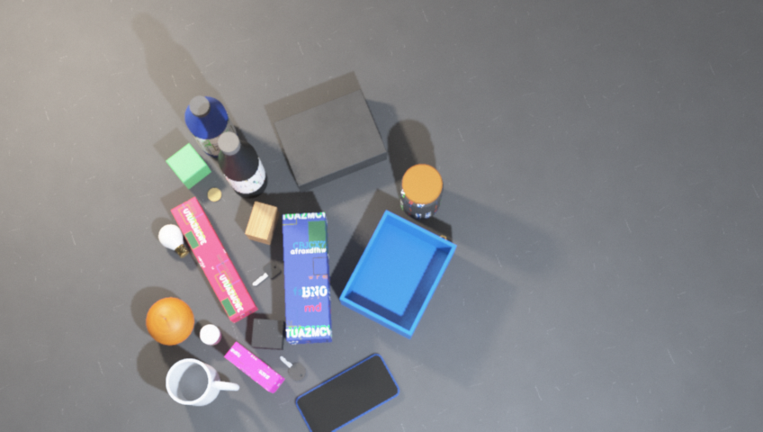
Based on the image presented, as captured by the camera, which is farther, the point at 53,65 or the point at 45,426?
the point at 53,65

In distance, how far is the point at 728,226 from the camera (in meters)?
1.683

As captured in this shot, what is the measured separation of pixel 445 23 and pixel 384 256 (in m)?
0.416

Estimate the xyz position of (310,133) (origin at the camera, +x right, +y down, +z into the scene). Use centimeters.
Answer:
(-11.4, -13.3, 167.2)

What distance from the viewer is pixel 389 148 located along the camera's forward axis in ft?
5.626

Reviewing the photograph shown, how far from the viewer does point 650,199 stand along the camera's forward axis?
1.694 metres

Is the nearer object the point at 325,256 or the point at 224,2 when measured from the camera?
the point at 325,256

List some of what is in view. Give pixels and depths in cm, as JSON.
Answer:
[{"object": "bottle", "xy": [241, 166], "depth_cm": 154.1}, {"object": "box", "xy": [330, 140], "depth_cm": 166.9}]

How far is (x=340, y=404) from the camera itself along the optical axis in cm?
162.0

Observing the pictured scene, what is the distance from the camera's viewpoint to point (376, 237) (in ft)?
5.343

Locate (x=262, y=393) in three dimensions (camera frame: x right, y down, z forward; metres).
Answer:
(-0.188, 0.280, 1.633)

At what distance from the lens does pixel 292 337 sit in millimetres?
1583

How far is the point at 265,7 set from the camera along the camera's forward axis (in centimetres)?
176.9

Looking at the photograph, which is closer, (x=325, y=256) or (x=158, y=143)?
(x=325, y=256)

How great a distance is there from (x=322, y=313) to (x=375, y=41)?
0.481m

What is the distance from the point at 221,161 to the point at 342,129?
22.3cm

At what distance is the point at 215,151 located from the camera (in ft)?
5.506

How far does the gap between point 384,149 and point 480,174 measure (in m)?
0.168
